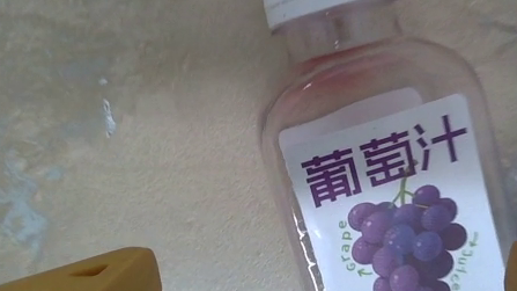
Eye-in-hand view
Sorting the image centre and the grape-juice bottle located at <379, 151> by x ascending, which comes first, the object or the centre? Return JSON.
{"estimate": "the centre"}
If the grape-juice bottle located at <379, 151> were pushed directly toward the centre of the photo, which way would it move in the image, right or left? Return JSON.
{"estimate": "left"}
